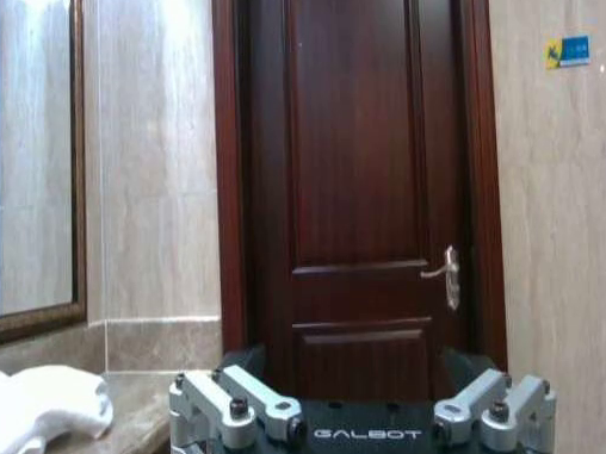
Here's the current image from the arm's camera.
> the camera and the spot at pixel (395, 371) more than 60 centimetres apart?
yes
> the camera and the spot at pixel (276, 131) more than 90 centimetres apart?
yes
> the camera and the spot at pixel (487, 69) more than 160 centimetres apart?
no
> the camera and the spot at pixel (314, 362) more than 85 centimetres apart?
yes
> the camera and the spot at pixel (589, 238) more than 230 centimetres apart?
no
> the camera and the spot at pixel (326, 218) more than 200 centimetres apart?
no
